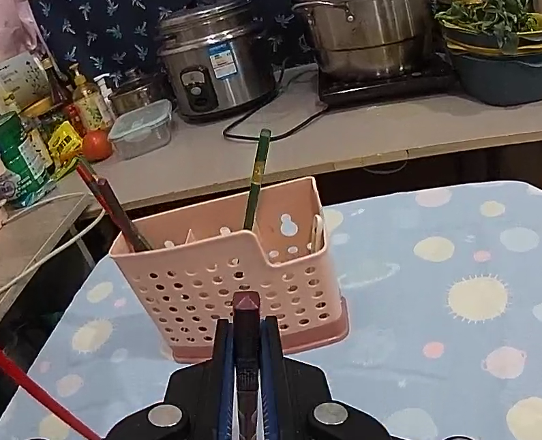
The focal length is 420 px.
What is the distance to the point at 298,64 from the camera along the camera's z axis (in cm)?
116.0

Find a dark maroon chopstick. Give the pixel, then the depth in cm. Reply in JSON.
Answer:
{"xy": [248, 385], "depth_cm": 11.3}

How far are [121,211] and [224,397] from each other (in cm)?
32.3

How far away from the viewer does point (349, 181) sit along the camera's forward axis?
67.9 centimetres

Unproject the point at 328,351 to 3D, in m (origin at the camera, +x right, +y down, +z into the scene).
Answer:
(0.055, 0.121, 0.377)

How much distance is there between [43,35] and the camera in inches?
44.41

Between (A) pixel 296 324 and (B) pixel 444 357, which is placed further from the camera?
(A) pixel 296 324

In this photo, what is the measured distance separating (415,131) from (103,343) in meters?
0.56

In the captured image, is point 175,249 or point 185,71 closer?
point 175,249

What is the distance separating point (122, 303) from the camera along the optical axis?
53.0 cm

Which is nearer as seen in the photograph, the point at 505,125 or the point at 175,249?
the point at 175,249

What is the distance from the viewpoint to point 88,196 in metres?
0.73

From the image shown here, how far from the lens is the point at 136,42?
1.14 metres

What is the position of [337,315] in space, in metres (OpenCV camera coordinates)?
(0.062, 0.088, 0.379)

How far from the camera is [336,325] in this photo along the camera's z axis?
1.253 feet

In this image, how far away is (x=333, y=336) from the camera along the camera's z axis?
38.6cm

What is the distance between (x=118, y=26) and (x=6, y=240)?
759mm

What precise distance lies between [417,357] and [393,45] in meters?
0.60
